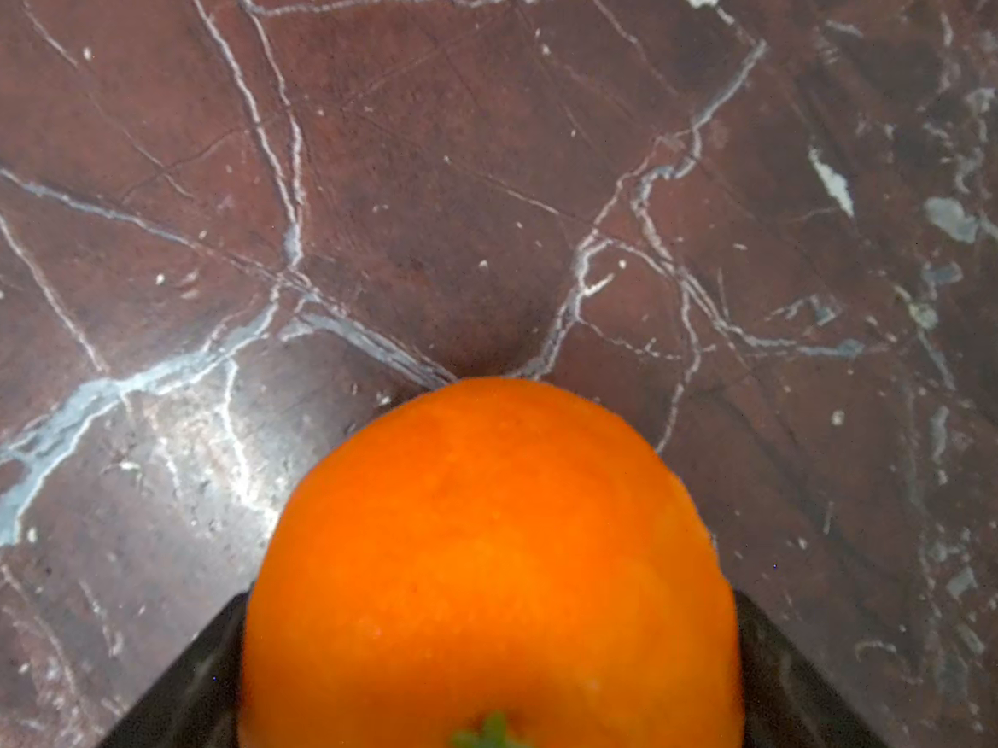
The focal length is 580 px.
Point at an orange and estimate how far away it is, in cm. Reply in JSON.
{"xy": [491, 583], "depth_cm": 6.8}
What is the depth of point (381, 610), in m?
0.068
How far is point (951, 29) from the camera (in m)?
0.126
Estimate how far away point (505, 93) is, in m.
0.122
